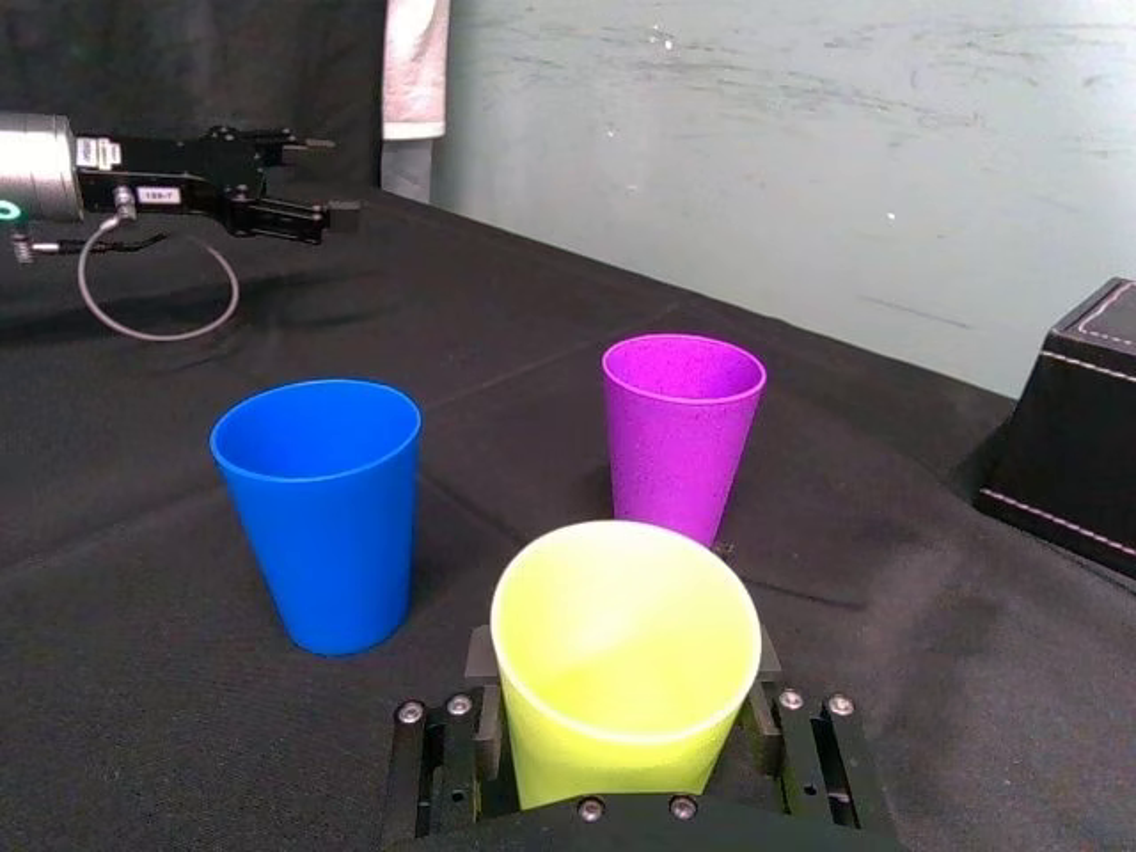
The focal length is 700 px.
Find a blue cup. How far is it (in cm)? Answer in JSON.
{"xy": [316, 457], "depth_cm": 25.5}
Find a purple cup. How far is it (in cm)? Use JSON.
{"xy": [661, 457], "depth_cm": 26.5}
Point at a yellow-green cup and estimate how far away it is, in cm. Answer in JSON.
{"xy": [625, 629], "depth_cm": 18.5}
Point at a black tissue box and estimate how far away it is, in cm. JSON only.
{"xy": [1058, 483], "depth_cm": 31.4}
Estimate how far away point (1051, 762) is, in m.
0.224
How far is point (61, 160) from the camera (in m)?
0.376
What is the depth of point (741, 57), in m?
0.784
